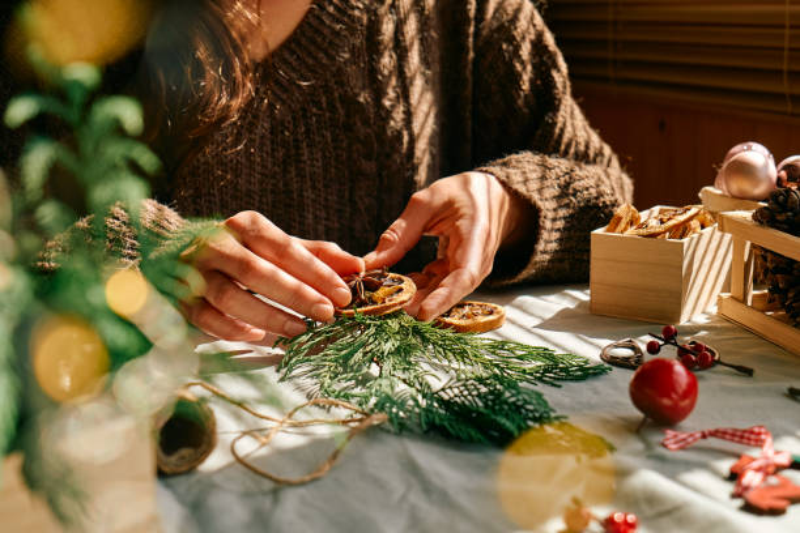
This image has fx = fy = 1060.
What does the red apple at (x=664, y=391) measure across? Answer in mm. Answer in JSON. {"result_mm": 44}
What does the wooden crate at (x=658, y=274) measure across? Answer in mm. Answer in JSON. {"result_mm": 100}
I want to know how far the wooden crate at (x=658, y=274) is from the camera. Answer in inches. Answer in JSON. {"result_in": 35.6}
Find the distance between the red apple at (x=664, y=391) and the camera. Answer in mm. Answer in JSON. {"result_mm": 687}
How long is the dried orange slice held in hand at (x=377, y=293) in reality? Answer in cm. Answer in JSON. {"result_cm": 6.9}
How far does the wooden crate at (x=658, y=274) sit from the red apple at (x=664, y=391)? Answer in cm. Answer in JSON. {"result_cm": 23.4}
